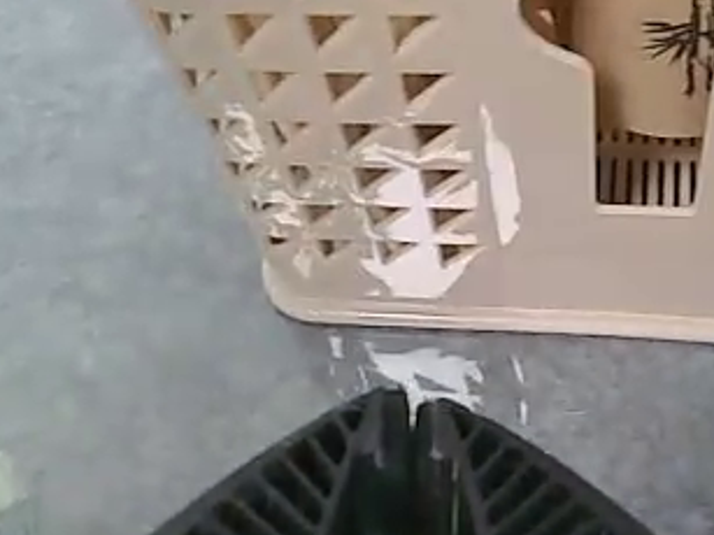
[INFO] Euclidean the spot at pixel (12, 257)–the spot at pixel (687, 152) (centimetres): 20.4
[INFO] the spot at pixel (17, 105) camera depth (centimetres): 35.9
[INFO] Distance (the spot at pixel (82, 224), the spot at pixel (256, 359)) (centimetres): 7.5
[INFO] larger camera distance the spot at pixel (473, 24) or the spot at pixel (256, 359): spot at pixel (256, 359)
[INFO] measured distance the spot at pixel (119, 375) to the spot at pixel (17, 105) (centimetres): 11.3
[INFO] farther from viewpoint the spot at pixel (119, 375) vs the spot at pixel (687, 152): spot at pixel (119, 375)
